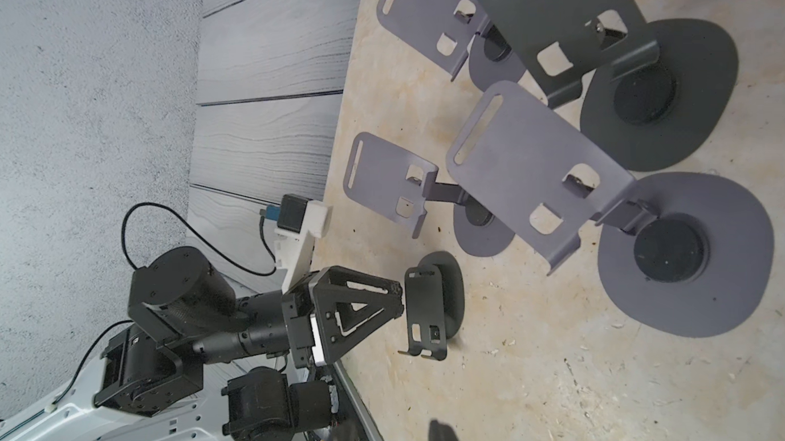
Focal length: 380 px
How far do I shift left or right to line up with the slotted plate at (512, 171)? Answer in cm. Right by 6.1 centimeters
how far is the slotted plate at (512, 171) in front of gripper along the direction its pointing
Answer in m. ~0.126 meters
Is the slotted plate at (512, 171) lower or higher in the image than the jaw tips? Higher
